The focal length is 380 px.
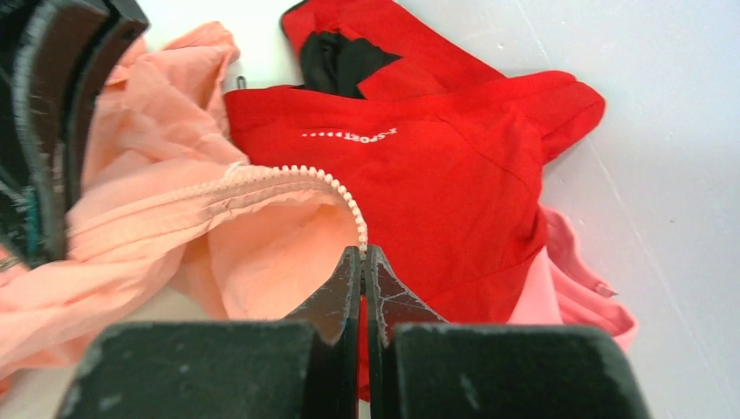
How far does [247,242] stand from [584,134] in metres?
0.350

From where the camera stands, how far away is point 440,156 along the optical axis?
1.180 feet

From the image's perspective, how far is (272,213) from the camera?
0.181 metres

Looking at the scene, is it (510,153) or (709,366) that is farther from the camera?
(709,366)

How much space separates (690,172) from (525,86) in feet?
0.582

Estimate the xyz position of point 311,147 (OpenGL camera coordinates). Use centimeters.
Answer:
(-5.4, 6.1, -36.4)

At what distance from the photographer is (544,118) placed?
1.230 feet

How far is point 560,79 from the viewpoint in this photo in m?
0.392

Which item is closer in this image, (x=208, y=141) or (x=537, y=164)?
(x=208, y=141)

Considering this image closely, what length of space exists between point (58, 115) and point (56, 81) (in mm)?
15

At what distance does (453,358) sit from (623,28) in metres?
0.450

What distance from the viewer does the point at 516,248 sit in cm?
31.4

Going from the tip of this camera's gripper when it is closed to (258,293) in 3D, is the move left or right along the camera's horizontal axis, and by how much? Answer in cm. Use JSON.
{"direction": "left", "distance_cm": 5.6}

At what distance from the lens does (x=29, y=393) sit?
25.6cm

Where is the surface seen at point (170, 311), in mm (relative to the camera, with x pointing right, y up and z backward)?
(-138, -70, -263)

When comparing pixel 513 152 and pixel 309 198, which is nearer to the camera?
pixel 309 198

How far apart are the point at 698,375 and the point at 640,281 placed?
0.387ft

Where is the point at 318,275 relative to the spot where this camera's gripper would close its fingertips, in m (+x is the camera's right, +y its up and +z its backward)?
(-0.022, -0.014, -0.032)

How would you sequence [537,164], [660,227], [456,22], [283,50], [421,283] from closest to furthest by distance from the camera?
[421,283] → [537,164] → [660,227] → [456,22] → [283,50]

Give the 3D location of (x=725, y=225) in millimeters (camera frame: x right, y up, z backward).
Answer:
(343, -14, -359)

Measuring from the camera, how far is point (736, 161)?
0.339 m

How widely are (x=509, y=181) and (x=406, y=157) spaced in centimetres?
9.6

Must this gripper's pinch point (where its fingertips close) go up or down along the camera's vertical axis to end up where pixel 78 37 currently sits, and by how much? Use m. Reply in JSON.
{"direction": "up", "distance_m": 0.077}

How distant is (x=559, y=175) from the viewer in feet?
1.465

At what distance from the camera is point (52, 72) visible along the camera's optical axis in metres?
0.134

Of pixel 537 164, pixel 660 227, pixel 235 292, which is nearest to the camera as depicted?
pixel 235 292

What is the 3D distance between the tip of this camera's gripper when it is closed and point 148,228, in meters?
0.098
